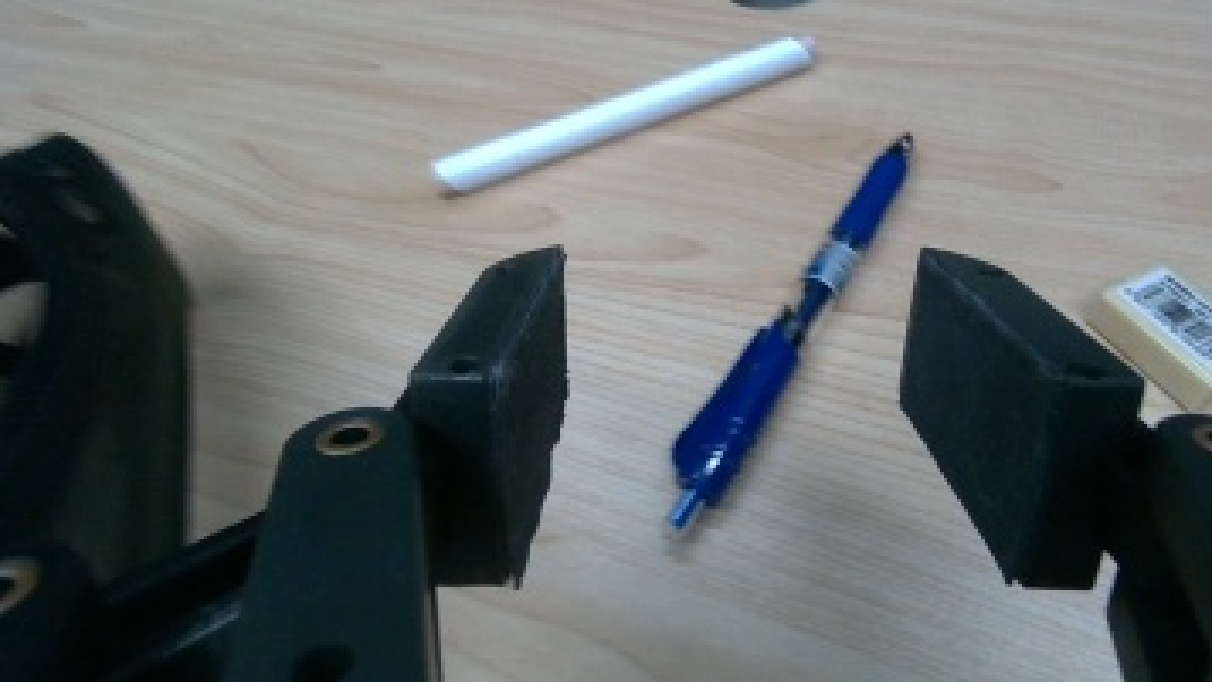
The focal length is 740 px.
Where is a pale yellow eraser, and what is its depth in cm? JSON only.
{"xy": [1179, 337], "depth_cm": 17.1}
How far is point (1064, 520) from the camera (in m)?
0.07
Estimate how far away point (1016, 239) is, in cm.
21.3
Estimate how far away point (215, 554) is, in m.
0.07
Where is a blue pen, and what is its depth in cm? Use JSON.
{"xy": [796, 334], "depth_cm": 18.5}
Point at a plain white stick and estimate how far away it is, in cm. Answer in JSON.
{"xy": [622, 117], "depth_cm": 25.5}
